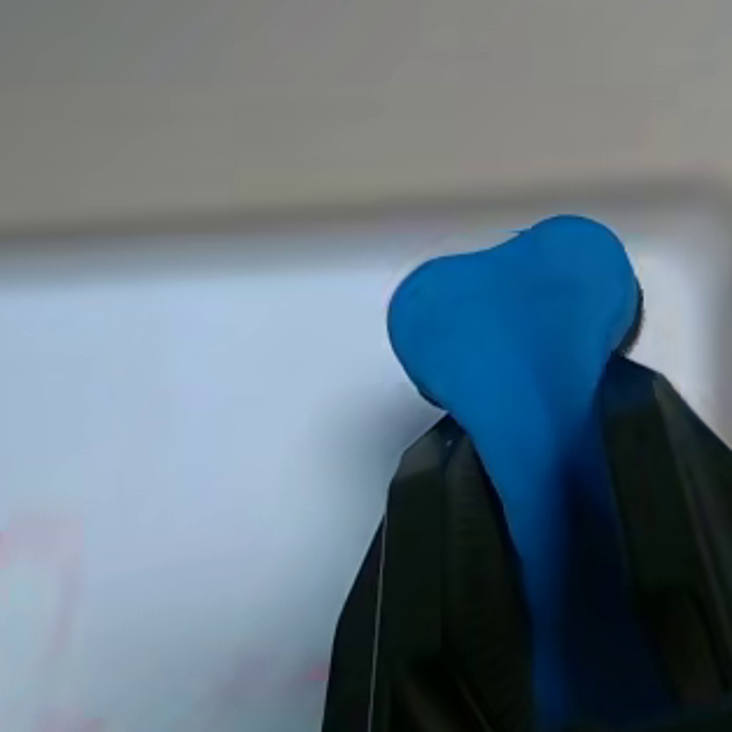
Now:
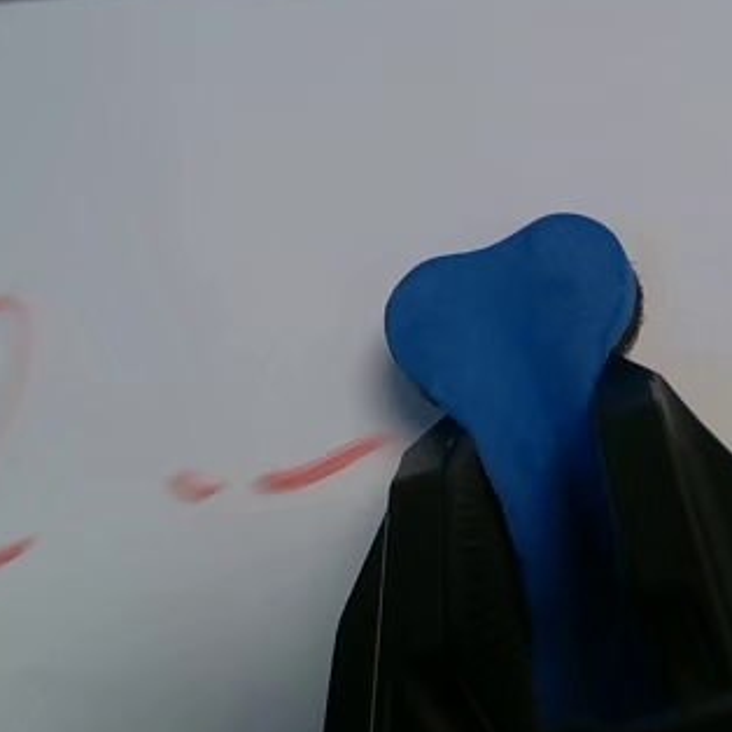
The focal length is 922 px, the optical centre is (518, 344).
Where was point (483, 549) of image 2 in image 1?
on the gripper
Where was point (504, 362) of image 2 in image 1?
moved
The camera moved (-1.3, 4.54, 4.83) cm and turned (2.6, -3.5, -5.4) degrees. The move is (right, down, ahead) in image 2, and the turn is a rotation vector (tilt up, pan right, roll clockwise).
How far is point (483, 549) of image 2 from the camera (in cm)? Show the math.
In image 1: it moves with the camera, so can't triangulate
Estimated depth ≈ 10.3 cm
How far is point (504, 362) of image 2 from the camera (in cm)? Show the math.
In image 1: it moved, so can't triangulate
Estimated depth ≈ 12.2 cm
